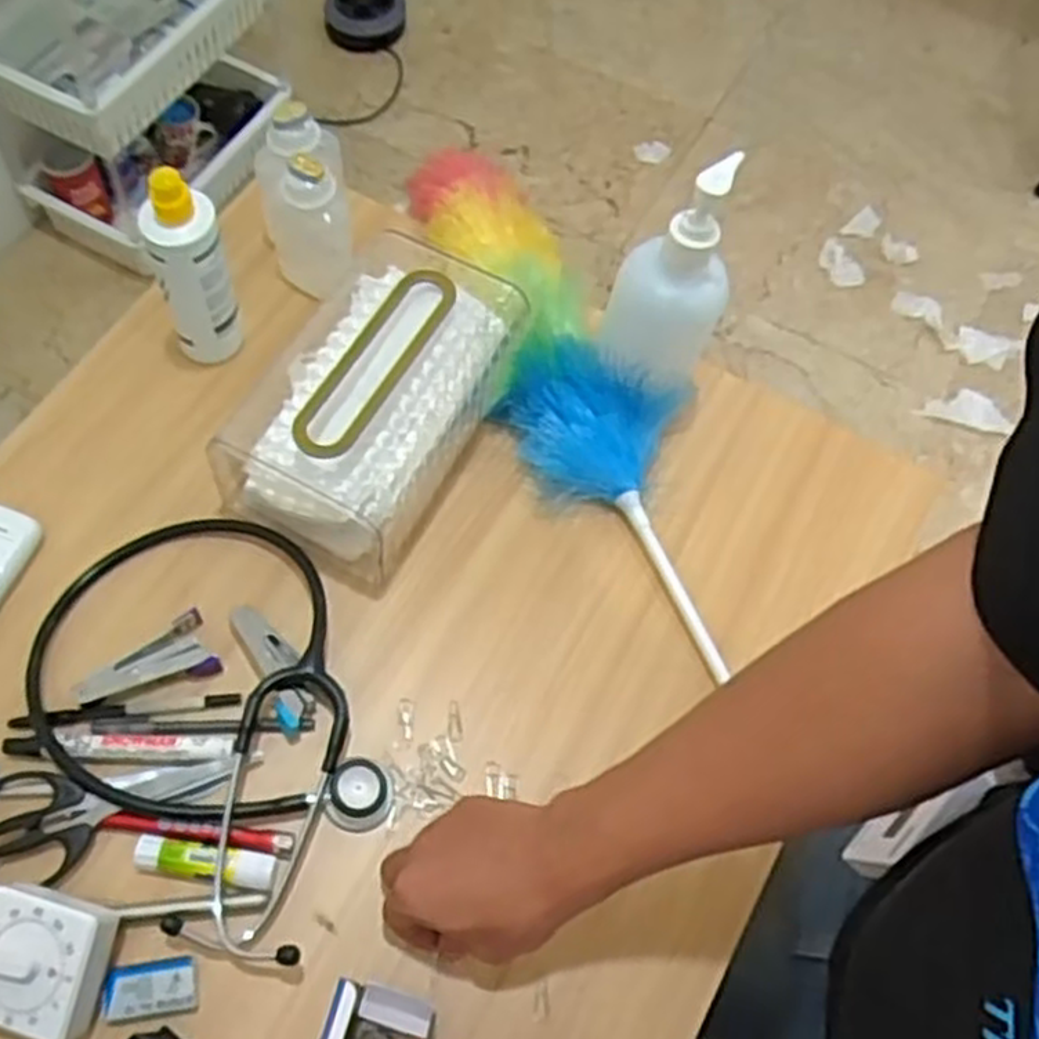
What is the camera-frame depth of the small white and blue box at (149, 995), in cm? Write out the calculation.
Opposite edges: (102, 998), (198, 983)
Actual size across the line of sight ≈ 5.5 cm
Apparent size = √((198 - 102)² + (998 - 983)²) = 97 px
Focal length ≈ 980 px
Distance from the camera = focal length · actual size / apparent size = 980 · 5.5 / 97 = 55.6 cm
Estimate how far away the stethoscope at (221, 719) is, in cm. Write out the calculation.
Opposite edges: (232, 517), (232, 958)
Actual size across the line of sight ≈ 27.7 cm
Apparent size = 958 - 517 = 441 px
Distance from the camera = focal length · actual size / apparent size = 980 · 27.7 / 441 = 61.6 cm
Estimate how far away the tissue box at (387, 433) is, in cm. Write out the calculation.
Opposite edges: (451, 257), (287, 536)
Actual size across the line of sight ≈ 22.5 cm
Apparent size = √((451 - 287)² + (536 - 257)²) = 324 px
Distance from the camera = focal length · actual size / apparent size = 980 · 22.5 / 324 = 68.1 cm
